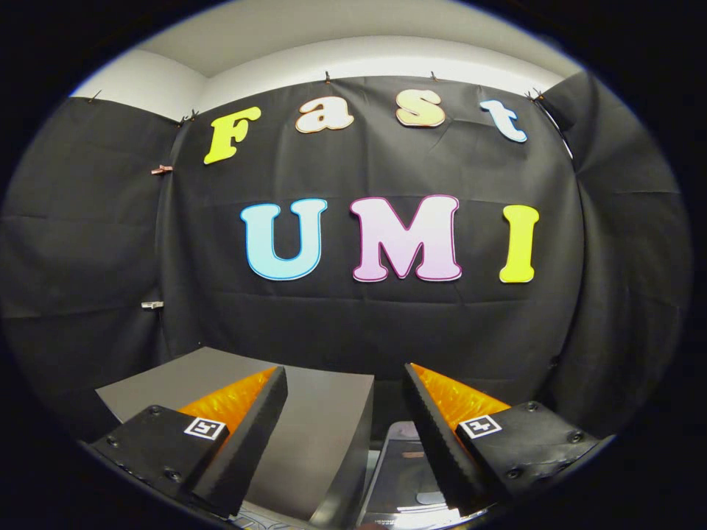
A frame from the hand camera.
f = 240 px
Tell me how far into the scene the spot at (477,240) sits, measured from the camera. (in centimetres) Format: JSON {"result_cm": 72.9}
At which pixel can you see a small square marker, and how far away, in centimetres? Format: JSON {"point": [205, 428], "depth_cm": 5.9}
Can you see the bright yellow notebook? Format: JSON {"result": false}
